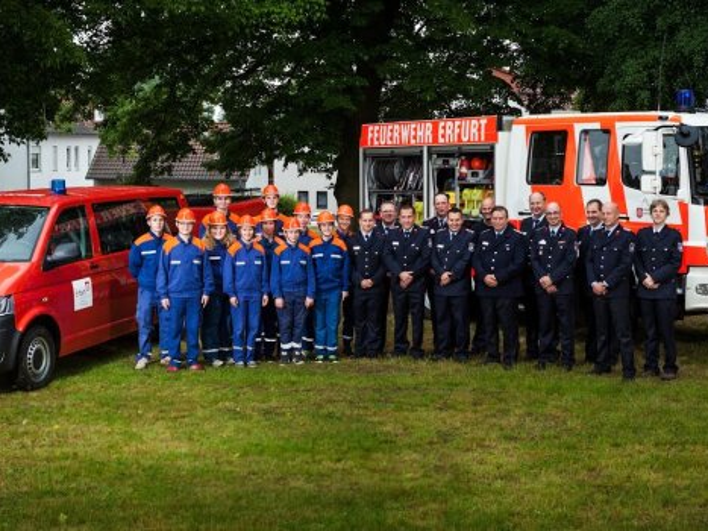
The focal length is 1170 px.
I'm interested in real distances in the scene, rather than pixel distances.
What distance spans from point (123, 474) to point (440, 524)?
2.43 m

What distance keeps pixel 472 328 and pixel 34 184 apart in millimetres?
59329

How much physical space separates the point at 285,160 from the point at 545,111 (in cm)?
593

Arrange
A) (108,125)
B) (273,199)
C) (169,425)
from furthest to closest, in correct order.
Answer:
(108,125) > (273,199) > (169,425)

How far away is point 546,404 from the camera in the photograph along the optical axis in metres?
10.3

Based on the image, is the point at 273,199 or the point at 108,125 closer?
the point at 273,199

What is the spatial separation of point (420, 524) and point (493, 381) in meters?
4.66

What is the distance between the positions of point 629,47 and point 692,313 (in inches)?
431

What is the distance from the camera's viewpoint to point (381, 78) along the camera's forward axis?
23.8 meters

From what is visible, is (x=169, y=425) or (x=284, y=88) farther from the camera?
(x=284, y=88)

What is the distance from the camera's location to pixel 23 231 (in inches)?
459

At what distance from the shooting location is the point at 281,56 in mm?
23523

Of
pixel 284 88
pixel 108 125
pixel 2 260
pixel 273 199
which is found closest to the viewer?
pixel 2 260

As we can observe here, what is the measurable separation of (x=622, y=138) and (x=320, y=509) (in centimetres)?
726

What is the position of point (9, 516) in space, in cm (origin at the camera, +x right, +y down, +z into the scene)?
(-209, 153, 709)

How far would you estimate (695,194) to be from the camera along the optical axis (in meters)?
12.3

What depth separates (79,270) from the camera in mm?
11992

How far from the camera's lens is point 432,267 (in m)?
12.8

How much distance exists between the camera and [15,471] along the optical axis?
820 cm

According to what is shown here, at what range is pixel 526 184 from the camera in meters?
14.2

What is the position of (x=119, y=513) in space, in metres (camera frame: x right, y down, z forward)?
(-1.43, 1.51, 7.12)

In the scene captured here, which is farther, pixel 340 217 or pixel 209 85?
pixel 209 85

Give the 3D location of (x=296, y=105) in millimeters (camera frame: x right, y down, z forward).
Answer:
(-1180, -3276, 23915)
